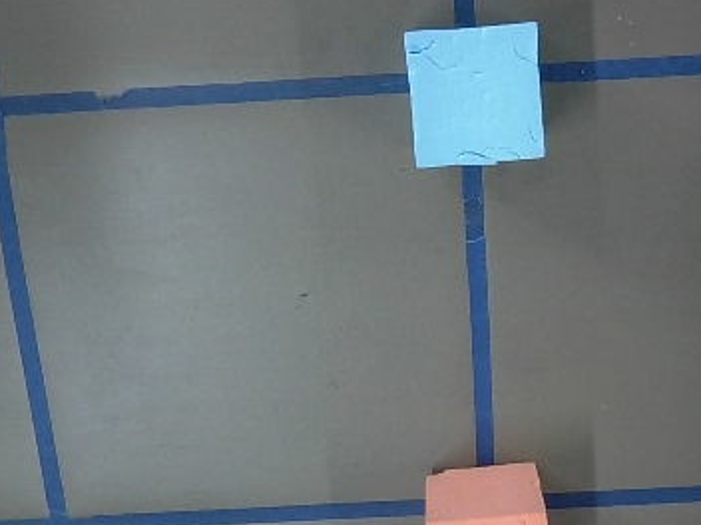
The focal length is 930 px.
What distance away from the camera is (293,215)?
0.490 m

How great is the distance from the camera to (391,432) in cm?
51.5

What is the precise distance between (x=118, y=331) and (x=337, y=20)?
0.204 metres

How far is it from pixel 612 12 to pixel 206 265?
246 millimetres

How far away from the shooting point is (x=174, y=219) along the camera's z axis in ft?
1.632

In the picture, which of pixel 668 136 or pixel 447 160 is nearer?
pixel 447 160

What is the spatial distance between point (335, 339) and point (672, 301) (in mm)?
182

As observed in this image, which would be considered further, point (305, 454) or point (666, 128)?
point (305, 454)

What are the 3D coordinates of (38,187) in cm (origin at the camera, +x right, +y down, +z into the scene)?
(-16.1, -3.9, 50.0)

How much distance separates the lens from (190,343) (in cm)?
51.4

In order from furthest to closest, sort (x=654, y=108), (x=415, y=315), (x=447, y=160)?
(x=415, y=315)
(x=654, y=108)
(x=447, y=160)

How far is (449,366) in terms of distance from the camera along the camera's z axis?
0.502m

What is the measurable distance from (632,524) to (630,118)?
0.230 meters

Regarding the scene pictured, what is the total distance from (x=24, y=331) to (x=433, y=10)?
0.278 meters

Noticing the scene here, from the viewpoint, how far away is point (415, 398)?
509mm

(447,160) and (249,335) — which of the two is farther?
(249,335)

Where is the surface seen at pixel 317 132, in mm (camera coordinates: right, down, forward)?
(-17, -67, 478)

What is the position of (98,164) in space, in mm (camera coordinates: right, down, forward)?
(-129, -51, 494)

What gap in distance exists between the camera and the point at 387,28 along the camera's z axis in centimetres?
46.2

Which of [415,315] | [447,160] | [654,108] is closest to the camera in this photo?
[447,160]

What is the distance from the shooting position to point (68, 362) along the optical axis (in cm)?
52.4

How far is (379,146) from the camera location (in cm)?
47.6

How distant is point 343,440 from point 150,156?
18.6cm
